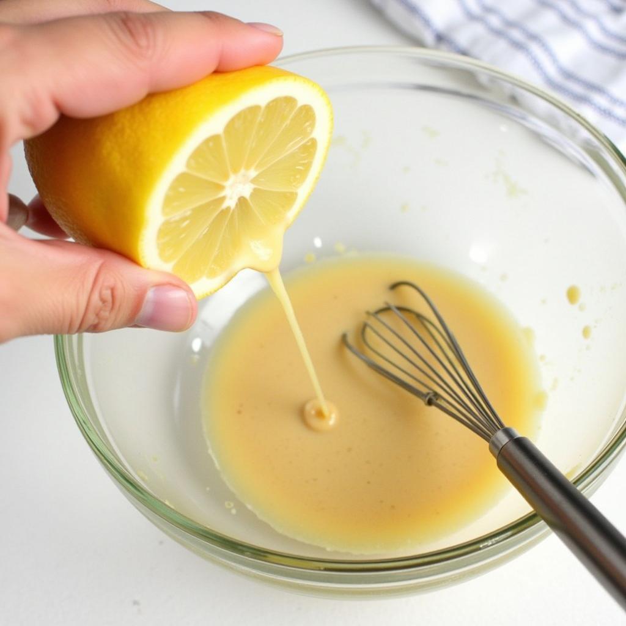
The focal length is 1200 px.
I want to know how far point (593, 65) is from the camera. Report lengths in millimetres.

437 mm

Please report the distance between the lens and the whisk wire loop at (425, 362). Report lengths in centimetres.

35.6 cm

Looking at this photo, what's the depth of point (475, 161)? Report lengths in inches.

15.8 in

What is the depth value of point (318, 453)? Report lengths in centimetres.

36.0 cm

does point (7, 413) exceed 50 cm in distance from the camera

nope

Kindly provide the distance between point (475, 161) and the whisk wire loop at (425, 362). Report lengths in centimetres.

8.2 cm

